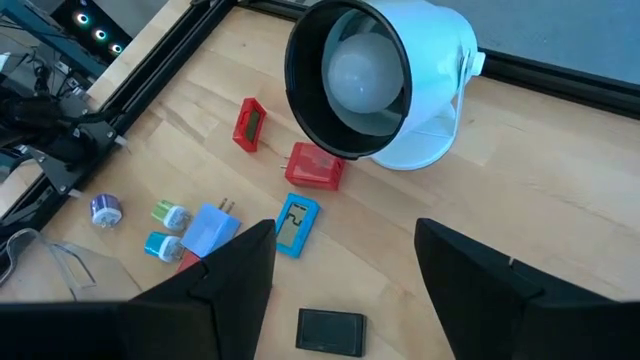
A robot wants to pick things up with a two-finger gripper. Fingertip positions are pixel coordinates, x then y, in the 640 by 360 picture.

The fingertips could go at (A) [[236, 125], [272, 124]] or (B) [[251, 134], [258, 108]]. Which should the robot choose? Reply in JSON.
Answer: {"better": "A", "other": "finger_hits_object"}

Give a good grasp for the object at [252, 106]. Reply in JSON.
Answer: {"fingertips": [[248, 158], [261, 101]]}

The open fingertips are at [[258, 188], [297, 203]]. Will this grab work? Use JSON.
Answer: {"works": false, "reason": "finger_hits_object"}

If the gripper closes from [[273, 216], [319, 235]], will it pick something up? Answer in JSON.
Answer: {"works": true}

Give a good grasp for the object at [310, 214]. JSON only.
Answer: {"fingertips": [[274, 217], [318, 234]]}

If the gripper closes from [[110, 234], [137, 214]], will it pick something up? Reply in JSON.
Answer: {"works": false, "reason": "misses"}

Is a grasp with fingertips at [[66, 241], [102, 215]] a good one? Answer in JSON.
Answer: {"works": false, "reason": "finger_hits_object"}

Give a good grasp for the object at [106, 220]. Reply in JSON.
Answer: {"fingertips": [[93, 232], [131, 207]]}

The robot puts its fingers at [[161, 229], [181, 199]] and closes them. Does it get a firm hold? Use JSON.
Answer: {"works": true}

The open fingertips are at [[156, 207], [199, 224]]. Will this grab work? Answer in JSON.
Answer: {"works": true}

